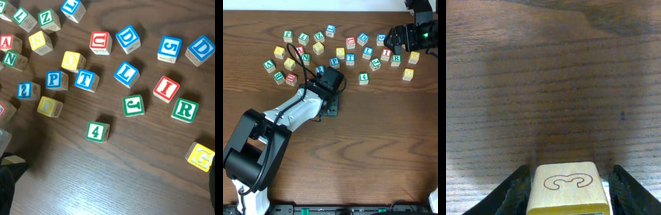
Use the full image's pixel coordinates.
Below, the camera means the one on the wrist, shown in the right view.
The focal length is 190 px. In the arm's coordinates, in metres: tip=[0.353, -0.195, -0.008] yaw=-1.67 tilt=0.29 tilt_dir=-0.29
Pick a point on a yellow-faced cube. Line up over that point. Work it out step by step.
Yellow-faced cube: at (568, 183)
Spot straight below the gripper: (566, 176)
Offset right in the picture ≈ 0.000 m
Offset up in the picture ≈ 0.006 m (measured in the arm's xy plane; from this camera angle, the point appears below the landing spot)
Picture right, in the arm's axes = (cos(yaw), sin(yaw)) = (cos(-1.67), sin(-1.67)) = (-0.099, -0.995)
Picture up, in the arm's axes = (-sin(yaw), cos(yaw)) = (0.995, -0.099)
Move = offset right × picture right + offset up × picture up = 0.000 × (-0.099, -0.995) + 0.006 × (0.995, -0.099) = (0.006, -0.001) m
New position = tip + move = (0.353, -0.195) + (0.006, -0.001) = (0.359, -0.196) m
Distance to move = √(0.006² + (-0.001)²) = 0.006 m
Lined up before moving (within 0.02 m)? 0.006 < 0.02, so yes
